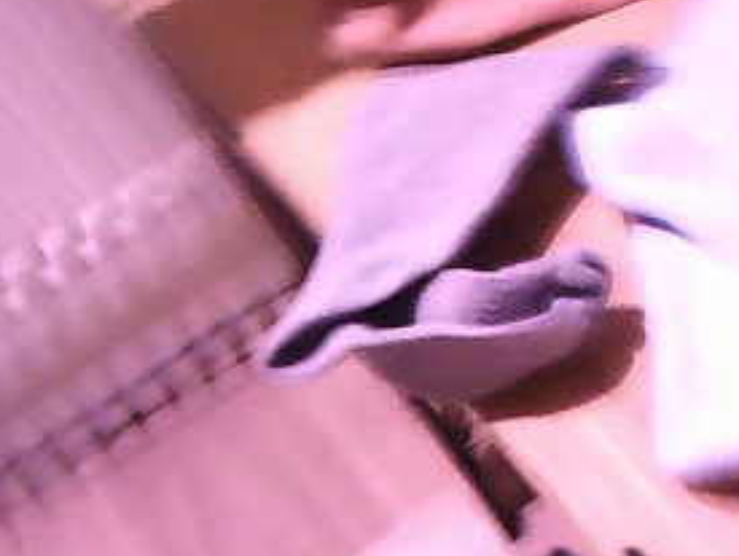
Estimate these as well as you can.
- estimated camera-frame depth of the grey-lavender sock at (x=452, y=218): 36.1 centimetres
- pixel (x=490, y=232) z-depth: 38.0 centimetres
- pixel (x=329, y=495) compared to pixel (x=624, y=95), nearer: Pixel (x=624, y=95)
